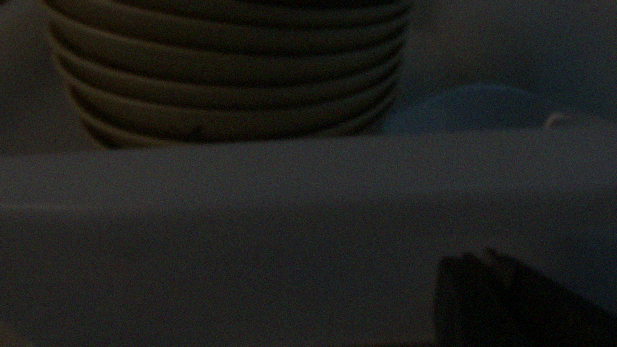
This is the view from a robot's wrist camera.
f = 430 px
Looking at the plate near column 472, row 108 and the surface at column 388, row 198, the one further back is the plate near column 472, row 108.
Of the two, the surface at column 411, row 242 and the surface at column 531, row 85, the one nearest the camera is the surface at column 411, row 242.
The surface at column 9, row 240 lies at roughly 13.2 centimeters from the camera.
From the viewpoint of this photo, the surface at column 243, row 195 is 12.7 centimeters away.
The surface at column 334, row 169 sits 13.2 centimeters from the camera.
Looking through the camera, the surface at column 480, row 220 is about 13.0 centimeters away.
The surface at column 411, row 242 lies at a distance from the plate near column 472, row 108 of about 18.0 centimeters.
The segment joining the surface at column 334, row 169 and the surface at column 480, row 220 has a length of 4.6 centimeters.
